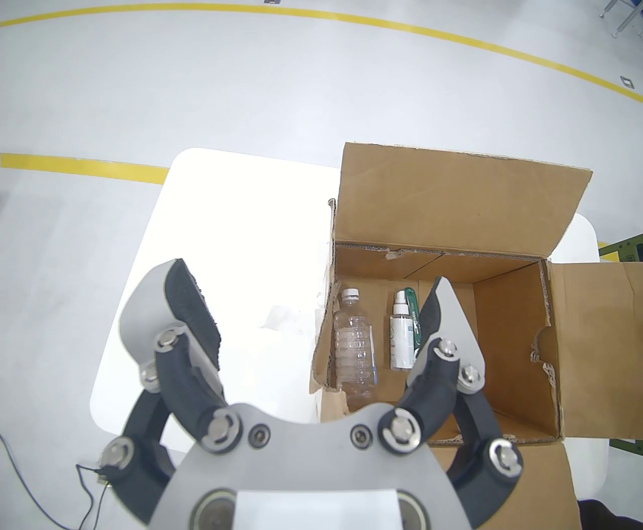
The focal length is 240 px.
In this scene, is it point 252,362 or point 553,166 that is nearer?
point 553,166

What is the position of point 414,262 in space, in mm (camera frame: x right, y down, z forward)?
(154, -8, 366)

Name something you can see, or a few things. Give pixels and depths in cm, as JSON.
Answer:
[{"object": "bottle", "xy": [354, 352], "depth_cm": 38.3}]

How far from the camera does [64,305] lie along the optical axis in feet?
3.35

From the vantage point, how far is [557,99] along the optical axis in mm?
1421

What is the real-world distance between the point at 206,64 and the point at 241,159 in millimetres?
1409

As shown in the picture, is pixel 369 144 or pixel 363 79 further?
pixel 363 79

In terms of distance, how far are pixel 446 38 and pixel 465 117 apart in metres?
0.72

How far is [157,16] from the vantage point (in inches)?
59.77

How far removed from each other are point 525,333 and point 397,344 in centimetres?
19.5

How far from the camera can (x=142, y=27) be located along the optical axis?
4.884 feet

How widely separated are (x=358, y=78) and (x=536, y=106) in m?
1.16

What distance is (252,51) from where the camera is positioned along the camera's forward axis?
1.43 meters

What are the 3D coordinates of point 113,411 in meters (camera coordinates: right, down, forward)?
(-0.356, 0.257, 0.400)

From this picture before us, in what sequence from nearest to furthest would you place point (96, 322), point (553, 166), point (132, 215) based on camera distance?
point (553, 166) < point (96, 322) < point (132, 215)

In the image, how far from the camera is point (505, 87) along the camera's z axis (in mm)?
1418

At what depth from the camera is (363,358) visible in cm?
38.2

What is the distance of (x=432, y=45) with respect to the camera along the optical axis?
1488 mm
